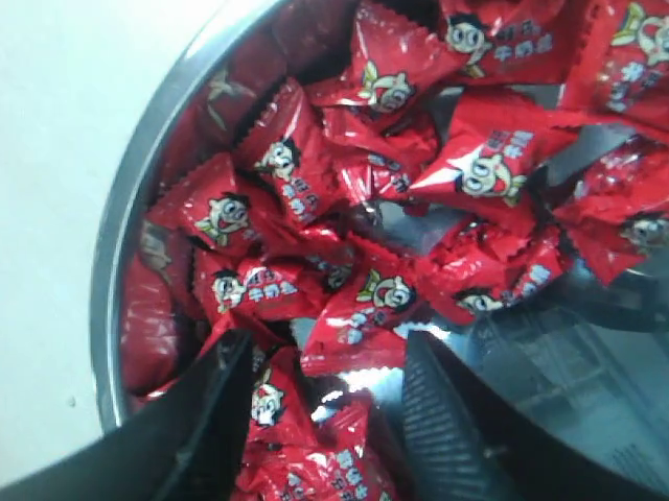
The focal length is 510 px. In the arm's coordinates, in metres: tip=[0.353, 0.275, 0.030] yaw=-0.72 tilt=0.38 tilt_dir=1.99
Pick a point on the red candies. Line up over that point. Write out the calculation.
Red candies: pixel (367, 312)
Going straight down, the gripper lands at: (349, 340)
Offset right in the picture ~ 0.003 m
Offset up in the picture ~ 0.007 m
Picture right, in the arm's axes = (cos(yaw), sin(yaw)) = (cos(-0.72), sin(-0.72)) = (0.752, -0.659)
Picture up, in the arm's axes = (-sin(yaw), cos(yaw)) = (0.659, 0.752)
Move = offset right * picture right + offset up * picture up = 0.003 * (0.752, -0.659) + 0.007 * (0.659, 0.752) = (0.007, 0.003) m
Target = tip + move = (0.353, 0.275) + (0.007, 0.003) = (0.360, 0.278) m
Distance to move = sqrt(0.007**2 + 0.003**2) = 0.008 m
Already lined up (within 0.02 m)? 0.008 < 0.02, so yes
